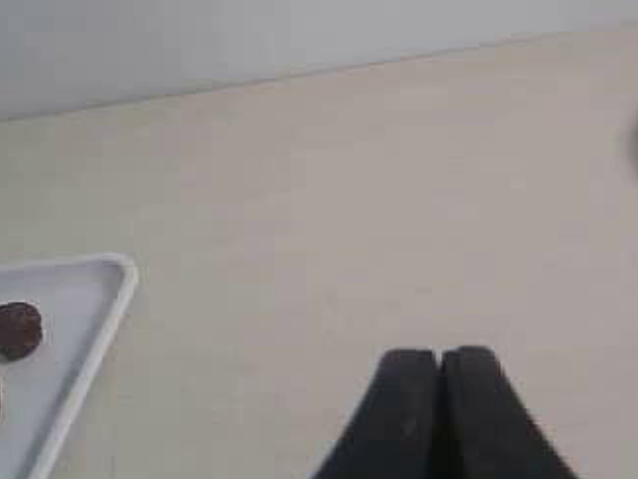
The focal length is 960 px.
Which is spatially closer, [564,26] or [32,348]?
[32,348]

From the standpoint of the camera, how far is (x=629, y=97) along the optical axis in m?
0.547

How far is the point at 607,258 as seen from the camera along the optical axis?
433 millimetres

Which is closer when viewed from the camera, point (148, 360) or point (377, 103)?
point (148, 360)

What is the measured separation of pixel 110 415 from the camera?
42.6 centimetres

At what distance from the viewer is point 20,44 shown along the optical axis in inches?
25.95

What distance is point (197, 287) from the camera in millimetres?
488

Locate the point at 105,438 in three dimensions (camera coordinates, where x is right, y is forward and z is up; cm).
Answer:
(-8.5, 41.6, -8.0)

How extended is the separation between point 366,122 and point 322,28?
0.282 ft

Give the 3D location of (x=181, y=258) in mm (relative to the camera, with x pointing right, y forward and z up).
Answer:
(-70, 511, -9)

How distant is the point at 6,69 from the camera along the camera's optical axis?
67.3cm

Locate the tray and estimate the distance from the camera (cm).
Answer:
(61, 373), 45.7 cm

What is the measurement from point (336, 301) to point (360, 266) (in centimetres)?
2.7

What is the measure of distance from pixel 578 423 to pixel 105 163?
361mm

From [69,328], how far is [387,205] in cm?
16.6

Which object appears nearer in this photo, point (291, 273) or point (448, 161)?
point (291, 273)

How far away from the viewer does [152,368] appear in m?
0.446

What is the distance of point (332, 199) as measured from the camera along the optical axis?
527mm
